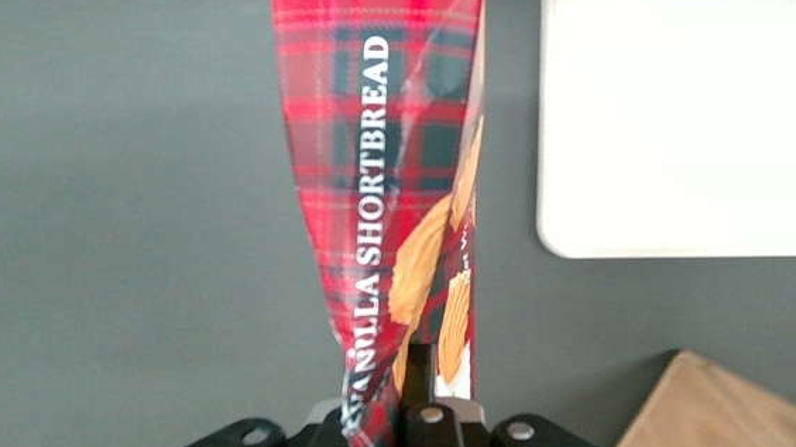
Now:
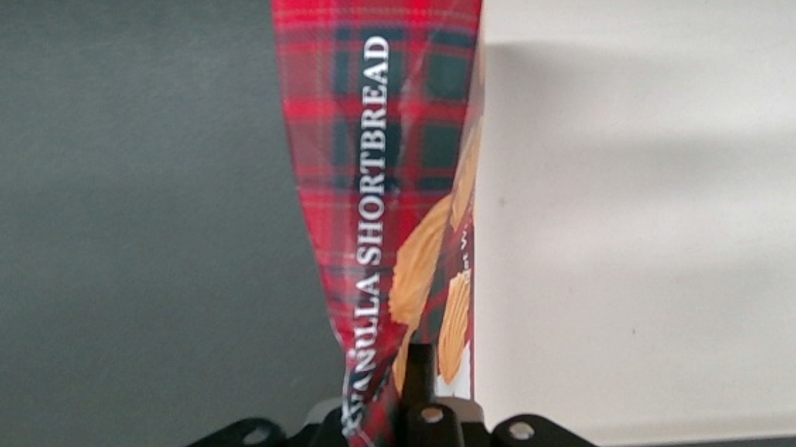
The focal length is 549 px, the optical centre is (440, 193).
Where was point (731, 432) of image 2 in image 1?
[736, 257]
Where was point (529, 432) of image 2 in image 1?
on the gripper
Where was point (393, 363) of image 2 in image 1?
on the gripper
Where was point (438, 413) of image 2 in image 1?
on the gripper
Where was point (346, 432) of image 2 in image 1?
on the gripper
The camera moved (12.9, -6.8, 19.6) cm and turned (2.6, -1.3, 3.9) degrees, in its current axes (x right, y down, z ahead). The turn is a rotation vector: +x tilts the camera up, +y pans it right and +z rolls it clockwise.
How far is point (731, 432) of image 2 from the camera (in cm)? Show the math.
Same point in image 1: (736, 257)
Lens distortion: small
With the camera's turn undone = (736, 257) rotated by (-2.6, 1.3, -3.9) degrees = (759, 262)
Parallax in y = 262 - 432 = -170 px
Pixels from centre = 262 - 193 = 69 px
Depth = (focal length · move down - pixels from centre · move ahead) / parallax = (549 · (-6.8) - 69 · 19.6) / (-170) = (-3733.2 - 1352.4) / (-170) = -5085.6 / (-170) = 29.9 cm
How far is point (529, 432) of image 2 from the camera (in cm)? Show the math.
Same point in image 1: it moves with the camera, so can't triangulate
Depth ≈ 10.7 cm
